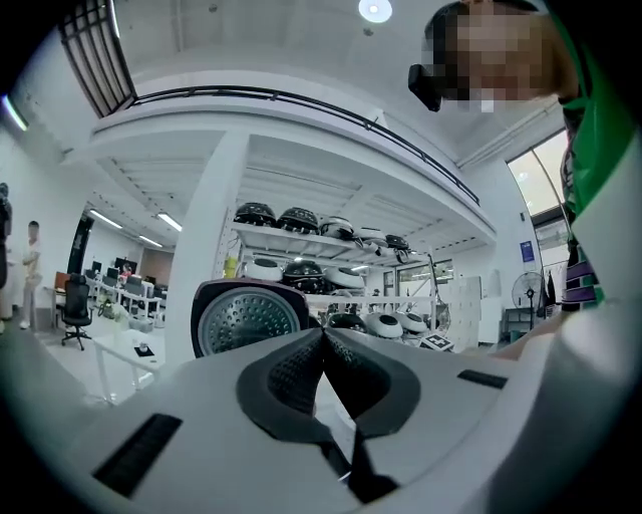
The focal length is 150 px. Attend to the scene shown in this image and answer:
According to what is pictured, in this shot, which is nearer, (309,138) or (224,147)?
(224,147)

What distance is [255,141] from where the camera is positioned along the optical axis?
1072 millimetres

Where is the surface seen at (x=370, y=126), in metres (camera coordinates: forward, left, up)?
(1.876, -0.765, 1.991)

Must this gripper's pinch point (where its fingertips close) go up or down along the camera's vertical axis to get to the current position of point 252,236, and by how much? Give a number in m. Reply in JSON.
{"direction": "up", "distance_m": 0.212}

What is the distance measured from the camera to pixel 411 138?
267.4cm

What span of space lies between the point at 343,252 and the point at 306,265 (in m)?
0.51

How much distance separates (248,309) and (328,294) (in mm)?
819

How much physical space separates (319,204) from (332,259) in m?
1.16

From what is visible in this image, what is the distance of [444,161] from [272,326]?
520.7 centimetres

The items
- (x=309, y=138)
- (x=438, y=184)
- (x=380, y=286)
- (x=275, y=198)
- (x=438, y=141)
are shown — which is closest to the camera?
(x=309, y=138)

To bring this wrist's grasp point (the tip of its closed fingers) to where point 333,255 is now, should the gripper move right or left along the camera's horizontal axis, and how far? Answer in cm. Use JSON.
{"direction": "right", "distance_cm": 12.6}

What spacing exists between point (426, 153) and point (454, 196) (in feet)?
5.74

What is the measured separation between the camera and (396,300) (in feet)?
4.12

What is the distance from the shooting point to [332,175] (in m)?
1.84

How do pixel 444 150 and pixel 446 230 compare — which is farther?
pixel 444 150

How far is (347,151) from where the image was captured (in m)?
1.28

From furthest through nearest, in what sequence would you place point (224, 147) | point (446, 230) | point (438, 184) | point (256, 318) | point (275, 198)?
point (446, 230) > point (275, 198) > point (438, 184) > point (224, 147) > point (256, 318)

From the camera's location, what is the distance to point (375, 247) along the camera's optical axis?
3.877 feet

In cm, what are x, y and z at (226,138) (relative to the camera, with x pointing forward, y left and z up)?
(92.5, 76.4, 94.9)

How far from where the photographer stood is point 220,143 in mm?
901

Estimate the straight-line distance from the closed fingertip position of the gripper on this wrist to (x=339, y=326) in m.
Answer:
1.24

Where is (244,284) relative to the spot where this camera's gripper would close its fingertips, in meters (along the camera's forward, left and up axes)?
(0.198, 0.175, -0.010)

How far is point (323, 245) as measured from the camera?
1256 millimetres

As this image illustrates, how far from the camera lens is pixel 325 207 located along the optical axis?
2.58 metres

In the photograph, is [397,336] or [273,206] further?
[273,206]

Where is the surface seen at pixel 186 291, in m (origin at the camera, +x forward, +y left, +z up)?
(0.690, 0.771, -0.206)

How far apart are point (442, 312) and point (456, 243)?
214.1 cm
